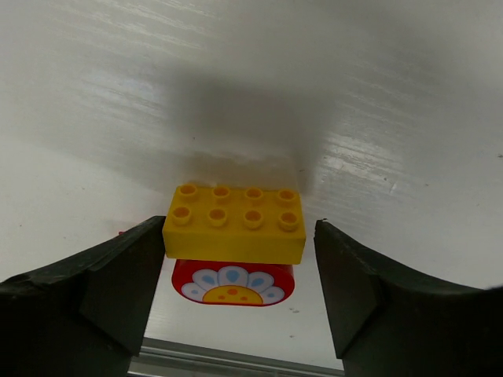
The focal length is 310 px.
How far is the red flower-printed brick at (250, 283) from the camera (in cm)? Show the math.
Actual size ≈ 6.0 cm
Edge pixels: (172, 280), (293, 286)
Size in pixels = √((293 - 172)² + (286 - 280)²) = 121 px
Distance from the camera = focal length · actual size / size in pixels = 310 · 6.0 / 121 = 15.4 cm
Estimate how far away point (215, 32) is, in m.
0.115
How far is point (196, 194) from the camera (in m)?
0.145
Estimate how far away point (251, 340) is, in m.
0.262
